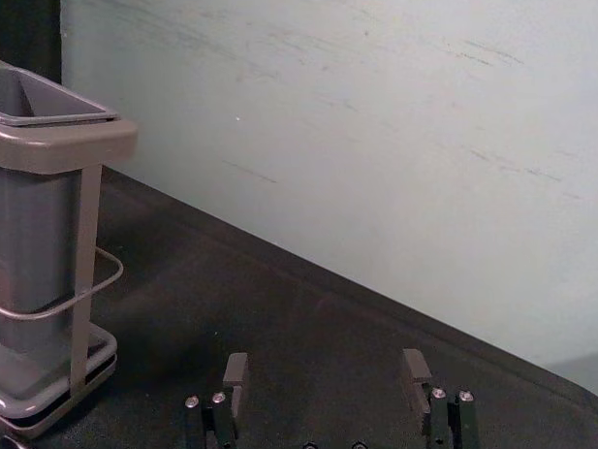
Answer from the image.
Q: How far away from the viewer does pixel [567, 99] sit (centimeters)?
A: 55.9 cm
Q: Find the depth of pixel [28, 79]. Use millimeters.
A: 182 mm
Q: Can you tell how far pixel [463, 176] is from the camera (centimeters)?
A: 64.4 cm
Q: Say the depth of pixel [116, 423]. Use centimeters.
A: 21.9 cm
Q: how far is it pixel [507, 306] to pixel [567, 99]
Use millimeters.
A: 370 mm
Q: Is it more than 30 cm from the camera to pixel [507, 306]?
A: yes
